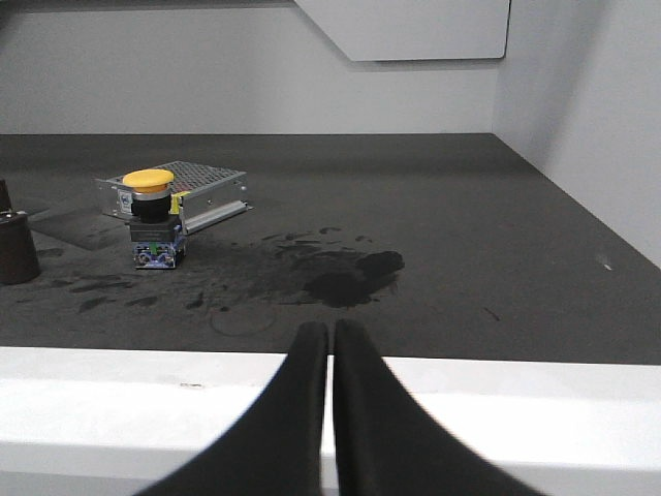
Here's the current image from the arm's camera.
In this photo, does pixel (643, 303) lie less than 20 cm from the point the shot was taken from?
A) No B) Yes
A) No
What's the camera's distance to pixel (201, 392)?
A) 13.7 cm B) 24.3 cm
B) 24.3 cm
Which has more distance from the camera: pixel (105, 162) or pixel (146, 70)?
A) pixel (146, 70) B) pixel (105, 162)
A) pixel (146, 70)
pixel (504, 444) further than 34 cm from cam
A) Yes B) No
B) No
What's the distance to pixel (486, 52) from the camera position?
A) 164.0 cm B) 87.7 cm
B) 87.7 cm
